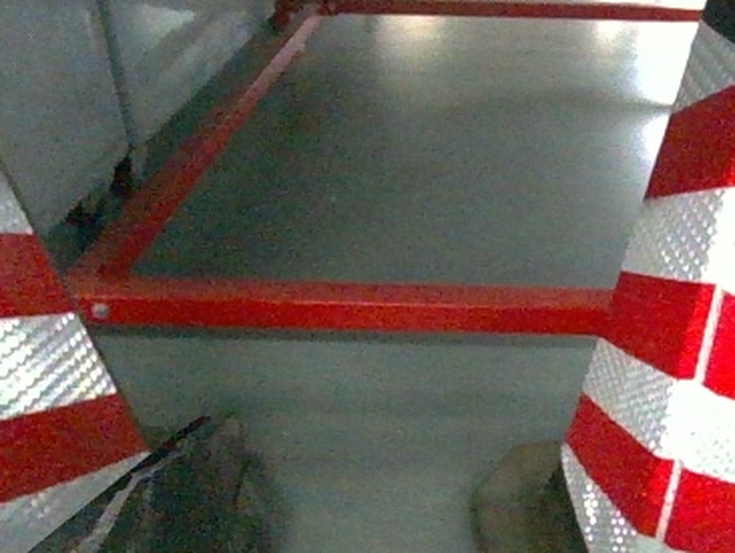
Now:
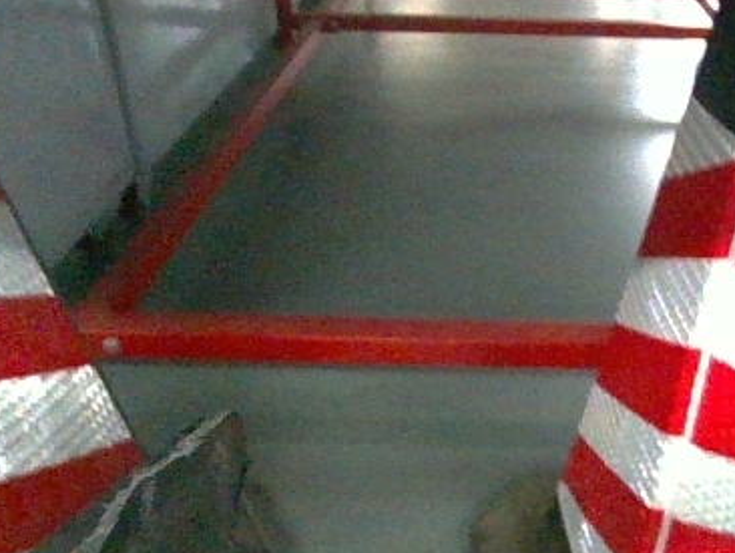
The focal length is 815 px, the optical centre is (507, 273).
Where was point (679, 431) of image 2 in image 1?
[690, 374]
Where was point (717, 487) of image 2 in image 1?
[730, 434]
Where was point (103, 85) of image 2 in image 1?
[95, 54]
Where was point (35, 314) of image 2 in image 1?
[14, 253]
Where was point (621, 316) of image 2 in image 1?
[628, 264]
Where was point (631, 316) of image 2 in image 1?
[638, 263]
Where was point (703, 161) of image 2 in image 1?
[716, 87]
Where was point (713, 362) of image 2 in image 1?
[726, 298]
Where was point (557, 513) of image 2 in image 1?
[560, 478]
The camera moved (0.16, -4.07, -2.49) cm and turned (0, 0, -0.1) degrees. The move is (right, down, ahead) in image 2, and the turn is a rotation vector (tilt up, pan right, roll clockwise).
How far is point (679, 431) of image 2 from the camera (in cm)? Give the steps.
Same point in image 1: (690, 374)
Lens distortion: small
With the camera's turn undone = (690, 374) rotated by (0, 0, 0.1) degrees = (690, 374)
Disparity in y = 374 - 431 = -57 px
Pixels from centre = 374 - 273 = 101 px
Depth = (focal length × move down - pixels from centre × move ahead) / disparity = (815 × (-4.07) - 101 × (-2.49)) / (-57) = (-3317.05 - (-251.49)) / (-57) = -3065.56 / (-57) = 53.8 cm
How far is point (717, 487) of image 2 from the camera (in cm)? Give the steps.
Same point in image 1: (730, 434)
Lens distortion: small
With the camera's turn undone = (730, 434) rotated by (0, 0, 0.1) degrees = (730, 434)
Disparity in y = 434 - 487 = -53 px
Pixels from centre = 434 - 273 = 161 px
Depth = (focal length × move down - pixels from centre × move ahead) / disparity = (815 × (-4.07) - 161 × (-2.49)) / (-53) = (-3317.05 - (-400.89)) / (-53) = -2916.16 / (-53) = 55.0 cm
